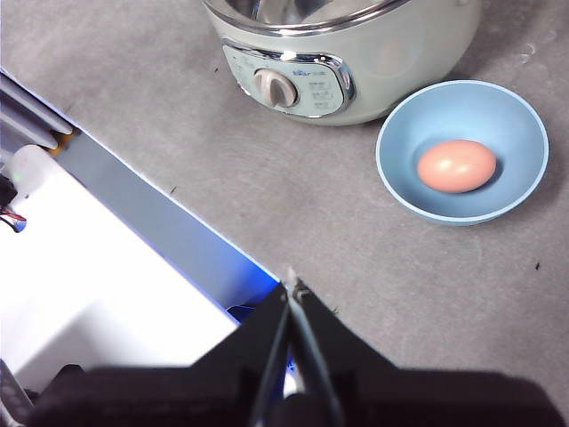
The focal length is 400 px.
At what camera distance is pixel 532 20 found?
15.28 inches

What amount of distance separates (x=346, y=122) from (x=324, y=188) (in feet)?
0.213

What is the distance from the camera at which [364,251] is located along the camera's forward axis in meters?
0.355

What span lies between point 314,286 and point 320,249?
3.4 centimetres

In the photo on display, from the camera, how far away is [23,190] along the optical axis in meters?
0.505

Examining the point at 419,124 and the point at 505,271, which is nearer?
the point at 505,271

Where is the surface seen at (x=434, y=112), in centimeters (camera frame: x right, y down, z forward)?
(12.2, -8.5, 34.4)

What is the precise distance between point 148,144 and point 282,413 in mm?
455

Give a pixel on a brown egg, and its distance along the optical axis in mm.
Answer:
(455, 165), 321 mm

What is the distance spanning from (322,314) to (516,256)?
0.273 metres

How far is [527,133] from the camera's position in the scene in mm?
308

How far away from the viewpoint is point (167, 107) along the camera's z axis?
0.486 meters

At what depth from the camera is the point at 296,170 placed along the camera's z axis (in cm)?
40.4

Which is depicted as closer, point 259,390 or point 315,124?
point 259,390

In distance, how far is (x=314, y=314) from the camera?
104 millimetres

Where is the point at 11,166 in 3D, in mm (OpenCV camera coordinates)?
(-369, -60, 529)

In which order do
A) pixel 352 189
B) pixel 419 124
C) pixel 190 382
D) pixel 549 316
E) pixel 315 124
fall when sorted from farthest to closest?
pixel 315 124 → pixel 352 189 → pixel 419 124 → pixel 549 316 → pixel 190 382

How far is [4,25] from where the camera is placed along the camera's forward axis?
659mm
